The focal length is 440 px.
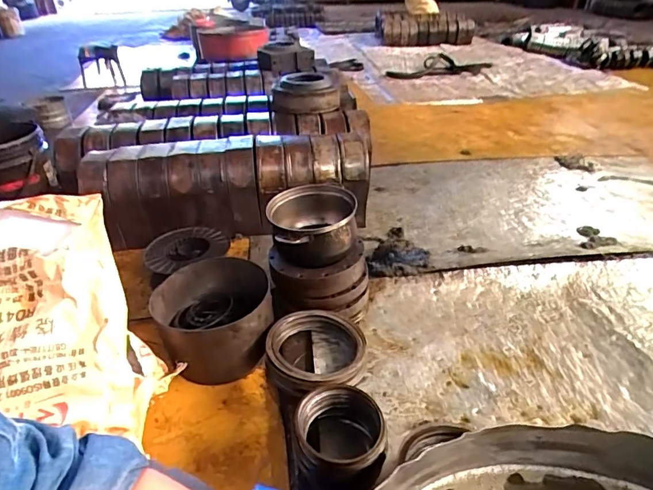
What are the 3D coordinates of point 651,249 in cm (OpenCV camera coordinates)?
(106.4, 1.4, 143.3)

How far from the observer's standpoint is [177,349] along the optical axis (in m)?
0.922

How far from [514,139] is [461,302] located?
1.743 metres

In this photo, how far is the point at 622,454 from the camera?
1.548ft

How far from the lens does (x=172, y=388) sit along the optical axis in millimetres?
961

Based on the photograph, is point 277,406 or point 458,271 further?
point 458,271

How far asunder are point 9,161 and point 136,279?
0.748 metres

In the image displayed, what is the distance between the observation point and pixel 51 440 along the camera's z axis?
0.965 feet

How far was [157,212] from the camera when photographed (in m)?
1.355

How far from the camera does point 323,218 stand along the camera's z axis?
3.808ft

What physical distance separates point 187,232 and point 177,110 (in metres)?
1.144

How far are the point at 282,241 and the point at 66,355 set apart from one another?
0.458m

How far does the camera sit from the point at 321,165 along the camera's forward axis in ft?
4.690

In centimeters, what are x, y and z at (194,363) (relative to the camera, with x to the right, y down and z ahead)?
(-27.7, 24.9, 91.9)

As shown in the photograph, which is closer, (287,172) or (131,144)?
(287,172)

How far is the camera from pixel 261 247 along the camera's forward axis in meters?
1.412

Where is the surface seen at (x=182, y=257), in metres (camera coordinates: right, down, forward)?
(-0.405, 0.036, 1.229)

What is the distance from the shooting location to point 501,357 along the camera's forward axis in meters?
1.020

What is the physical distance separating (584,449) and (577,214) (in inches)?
56.40

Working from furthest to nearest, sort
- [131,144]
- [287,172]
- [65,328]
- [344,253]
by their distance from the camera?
[131,144]
[287,172]
[344,253]
[65,328]

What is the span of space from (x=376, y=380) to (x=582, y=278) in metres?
0.717

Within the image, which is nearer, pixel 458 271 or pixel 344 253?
pixel 344 253

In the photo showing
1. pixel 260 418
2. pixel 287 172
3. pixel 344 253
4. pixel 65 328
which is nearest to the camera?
pixel 65 328
